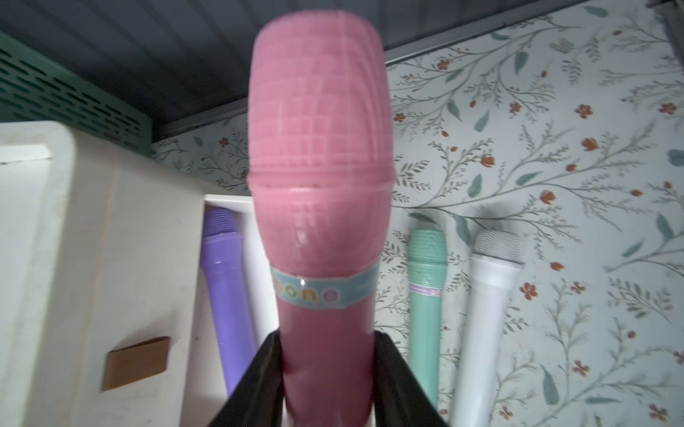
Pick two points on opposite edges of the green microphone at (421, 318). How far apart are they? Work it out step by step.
Actual size ~ 3.4 cm
Edges: (410, 318), (441, 318)
Size in pixels = 441 - 410 = 31 px
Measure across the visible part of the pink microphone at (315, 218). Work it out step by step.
Actual size ~ 3.8 cm
Edges: (257, 218), (389, 218)
Size in pixels = 389 - 257 = 132 px
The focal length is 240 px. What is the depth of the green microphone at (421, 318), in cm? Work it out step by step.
Distance = focal length * actual size / size in pixels = 240 * 3.4 / 31 = 26.3 cm
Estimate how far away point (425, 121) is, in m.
0.340
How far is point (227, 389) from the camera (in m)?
0.221
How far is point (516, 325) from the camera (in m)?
0.272
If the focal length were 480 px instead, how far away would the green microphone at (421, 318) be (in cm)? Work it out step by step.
Distance = focal length * actual size / size in pixels = 480 * 3.4 / 31 = 52.6 cm
